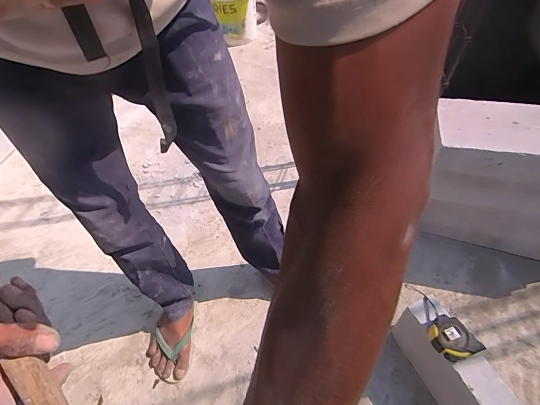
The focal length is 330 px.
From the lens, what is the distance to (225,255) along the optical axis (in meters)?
1.093

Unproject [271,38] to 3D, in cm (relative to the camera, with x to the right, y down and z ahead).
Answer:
(1.1, -95.3, 194.4)

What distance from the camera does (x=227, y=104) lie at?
0.553 metres

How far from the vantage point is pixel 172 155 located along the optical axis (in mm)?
1410

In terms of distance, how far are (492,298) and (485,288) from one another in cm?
3.1

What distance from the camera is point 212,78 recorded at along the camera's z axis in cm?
52.1

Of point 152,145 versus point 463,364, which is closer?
point 463,364

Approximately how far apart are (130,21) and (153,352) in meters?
0.826

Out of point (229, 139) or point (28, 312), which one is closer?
point (28, 312)

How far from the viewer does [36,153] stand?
0.501 metres

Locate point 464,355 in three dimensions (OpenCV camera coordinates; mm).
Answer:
(389, 305, 668)

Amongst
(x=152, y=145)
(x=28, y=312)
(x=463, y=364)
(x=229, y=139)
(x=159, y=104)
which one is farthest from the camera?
(x=152, y=145)

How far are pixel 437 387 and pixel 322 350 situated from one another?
2.613 feet

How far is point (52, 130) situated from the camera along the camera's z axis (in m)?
0.489

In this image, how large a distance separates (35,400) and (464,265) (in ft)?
3.566

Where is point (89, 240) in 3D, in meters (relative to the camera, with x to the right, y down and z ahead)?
(-0.635, 0.132, 1.175)

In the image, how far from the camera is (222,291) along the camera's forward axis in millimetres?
1022

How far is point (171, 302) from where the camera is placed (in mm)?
891

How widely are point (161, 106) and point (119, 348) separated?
76.5 cm

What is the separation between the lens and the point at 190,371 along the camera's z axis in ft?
2.939

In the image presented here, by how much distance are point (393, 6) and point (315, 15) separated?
2.9cm

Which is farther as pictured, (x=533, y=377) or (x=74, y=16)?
(x=533, y=377)

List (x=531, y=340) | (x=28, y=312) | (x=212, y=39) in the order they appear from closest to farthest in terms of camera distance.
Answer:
(x=28, y=312)
(x=212, y=39)
(x=531, y=340)
